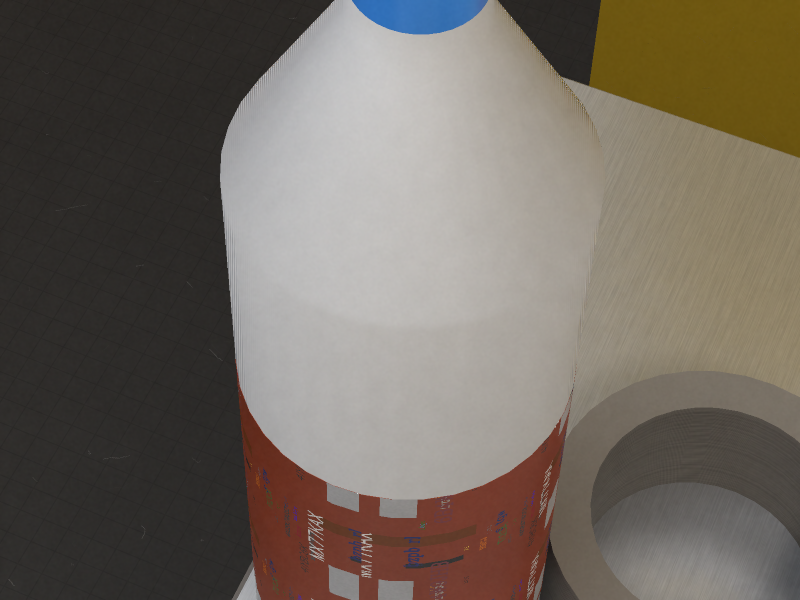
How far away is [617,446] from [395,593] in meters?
0.12

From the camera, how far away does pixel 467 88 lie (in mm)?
441

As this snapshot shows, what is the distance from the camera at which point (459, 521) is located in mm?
542

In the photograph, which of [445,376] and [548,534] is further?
[548,534]

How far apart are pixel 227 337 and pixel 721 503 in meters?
0.81

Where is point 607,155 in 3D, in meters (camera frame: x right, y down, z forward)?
(0.076, -0.053, 0.786)

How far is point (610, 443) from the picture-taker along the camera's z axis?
662 mm

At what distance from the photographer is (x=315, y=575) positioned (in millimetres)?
577

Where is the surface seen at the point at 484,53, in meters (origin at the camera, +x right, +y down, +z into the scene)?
(0.017, -0.051, 0.441)

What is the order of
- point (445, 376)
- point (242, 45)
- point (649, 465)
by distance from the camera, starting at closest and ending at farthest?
point (445, 376)
point (649, 465)
point (242, 45)

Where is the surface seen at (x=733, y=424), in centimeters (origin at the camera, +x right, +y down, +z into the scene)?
(10.5, 3.9, 67.6)

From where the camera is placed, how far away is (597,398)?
0.73 meters

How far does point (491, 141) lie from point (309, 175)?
4.0cm

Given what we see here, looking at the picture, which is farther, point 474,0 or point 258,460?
point 258,460

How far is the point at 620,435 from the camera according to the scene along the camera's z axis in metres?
0.66

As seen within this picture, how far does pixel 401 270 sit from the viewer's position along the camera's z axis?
1.501ft

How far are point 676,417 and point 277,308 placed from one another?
0.23 metres

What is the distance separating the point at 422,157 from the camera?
44.5 centimetres

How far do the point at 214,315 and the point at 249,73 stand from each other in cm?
22.1

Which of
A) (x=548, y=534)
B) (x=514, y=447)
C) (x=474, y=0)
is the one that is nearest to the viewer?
(x=474, y=0)

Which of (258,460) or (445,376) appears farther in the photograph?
(258,460)

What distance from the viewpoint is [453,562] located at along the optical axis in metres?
0.56

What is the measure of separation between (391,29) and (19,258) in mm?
1126
